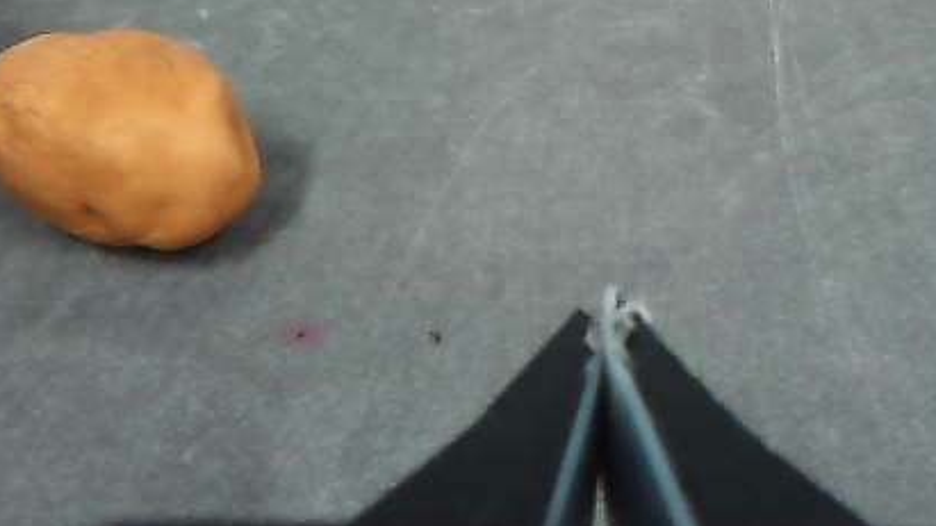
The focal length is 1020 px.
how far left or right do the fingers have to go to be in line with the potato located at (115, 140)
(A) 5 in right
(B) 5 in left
(B)

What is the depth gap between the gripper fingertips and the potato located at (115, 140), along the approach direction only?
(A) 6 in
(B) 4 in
(A)

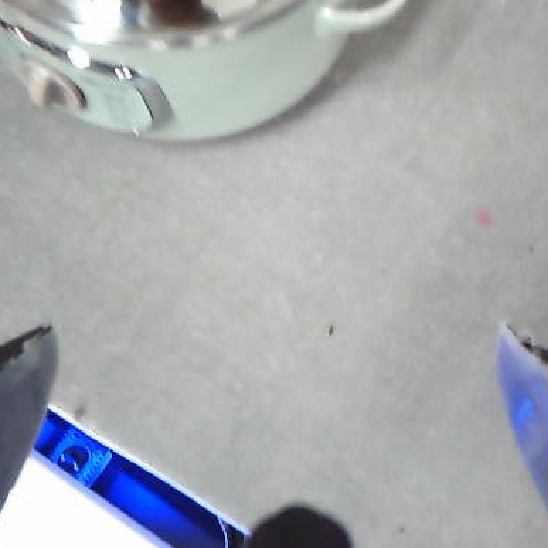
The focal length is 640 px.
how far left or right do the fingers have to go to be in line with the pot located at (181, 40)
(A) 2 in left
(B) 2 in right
(A)

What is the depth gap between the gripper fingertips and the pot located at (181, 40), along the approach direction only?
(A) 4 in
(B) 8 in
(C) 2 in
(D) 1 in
(B)

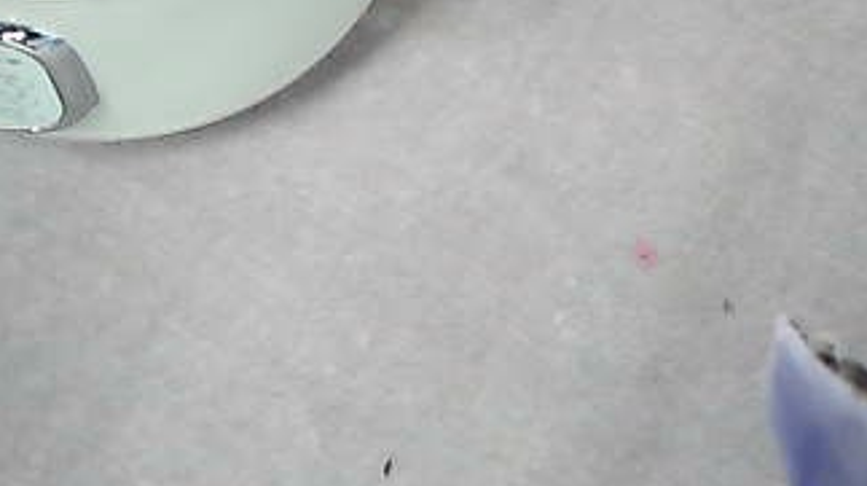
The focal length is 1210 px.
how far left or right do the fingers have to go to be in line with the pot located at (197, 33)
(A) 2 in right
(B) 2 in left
(B)

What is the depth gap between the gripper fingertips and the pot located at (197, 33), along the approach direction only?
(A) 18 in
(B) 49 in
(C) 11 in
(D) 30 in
(C)

